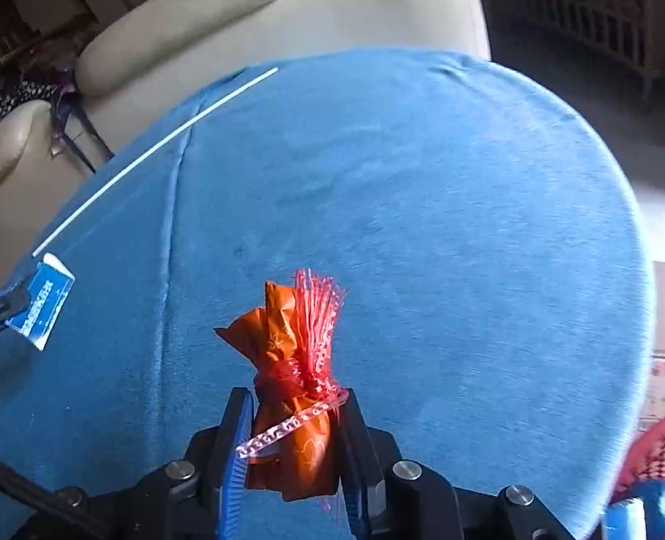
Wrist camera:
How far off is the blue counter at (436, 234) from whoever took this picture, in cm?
That's 25.6 cm.

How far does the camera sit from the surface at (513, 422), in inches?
Estimated at 6.3 in.

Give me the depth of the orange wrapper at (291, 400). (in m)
Maybe 0.103 m.

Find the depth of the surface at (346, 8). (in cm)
The surface at (346, 8) sits about 62.2 cm away.

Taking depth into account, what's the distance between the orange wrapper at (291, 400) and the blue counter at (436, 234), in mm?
Straight line: 185 mm.

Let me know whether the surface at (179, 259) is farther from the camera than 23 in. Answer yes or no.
no

